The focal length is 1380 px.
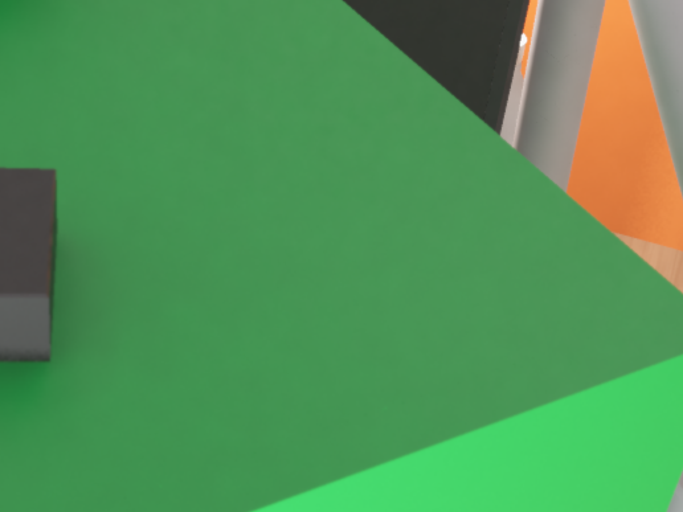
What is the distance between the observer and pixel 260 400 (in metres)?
0.39

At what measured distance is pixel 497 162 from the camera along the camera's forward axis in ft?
1.63

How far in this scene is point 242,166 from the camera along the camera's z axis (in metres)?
0.48

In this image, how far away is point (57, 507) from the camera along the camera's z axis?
34.7 centimetres

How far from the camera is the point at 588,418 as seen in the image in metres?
0.42

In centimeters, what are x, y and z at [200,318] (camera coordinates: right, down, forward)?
(-4.2, 1.9, 41.2)

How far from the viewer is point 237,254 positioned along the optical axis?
438 millimetres

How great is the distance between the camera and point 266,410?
384 millimetres

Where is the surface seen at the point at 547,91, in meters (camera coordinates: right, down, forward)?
(0.129, -0.103, 0.875)

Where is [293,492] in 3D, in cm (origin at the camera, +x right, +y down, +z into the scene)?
(-1.3, 6.2, 36.0)

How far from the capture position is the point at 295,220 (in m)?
0.46

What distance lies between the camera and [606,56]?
1256mm
